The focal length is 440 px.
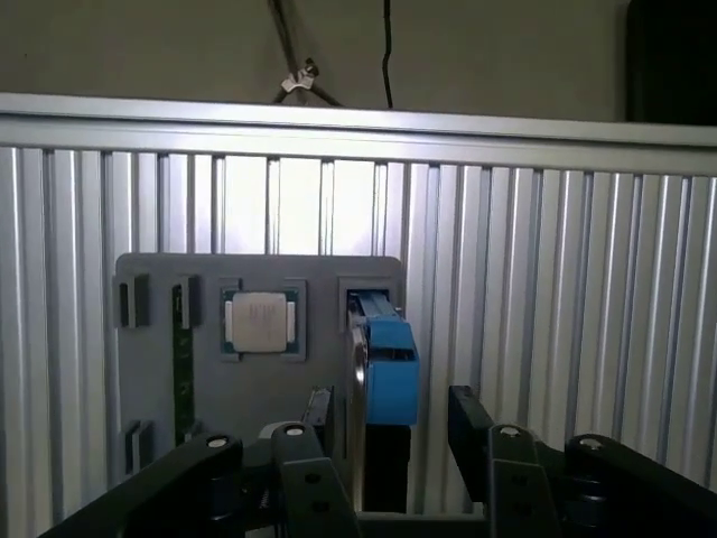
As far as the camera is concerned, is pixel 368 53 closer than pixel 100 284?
No

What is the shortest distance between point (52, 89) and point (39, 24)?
0.15 m

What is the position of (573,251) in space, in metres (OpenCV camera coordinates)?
(0.165, -0.017, 0.340)

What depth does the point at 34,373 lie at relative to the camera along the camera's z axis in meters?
0.33

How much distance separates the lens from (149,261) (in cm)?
31.3

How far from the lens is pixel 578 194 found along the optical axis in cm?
33.5

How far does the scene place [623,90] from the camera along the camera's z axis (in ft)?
3.72

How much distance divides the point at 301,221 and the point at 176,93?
0.94 m

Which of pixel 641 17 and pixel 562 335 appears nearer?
pixel 562 335

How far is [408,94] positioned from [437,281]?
2.924ft

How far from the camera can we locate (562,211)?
0.34 meters

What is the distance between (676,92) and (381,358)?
123.2cm

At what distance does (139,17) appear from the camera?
1.06m

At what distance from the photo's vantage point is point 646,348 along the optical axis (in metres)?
0.35

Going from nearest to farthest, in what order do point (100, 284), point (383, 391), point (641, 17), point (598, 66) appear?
point (383, 391)
point (100, 284)
point (641, 17)
point (598, 66)

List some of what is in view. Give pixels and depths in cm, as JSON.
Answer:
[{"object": "small square silvery chip", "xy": [260, 321], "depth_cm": 30.9}]

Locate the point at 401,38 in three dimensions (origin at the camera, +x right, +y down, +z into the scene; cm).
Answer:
(10.4, -58.5, 109.1)

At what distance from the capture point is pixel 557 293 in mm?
343
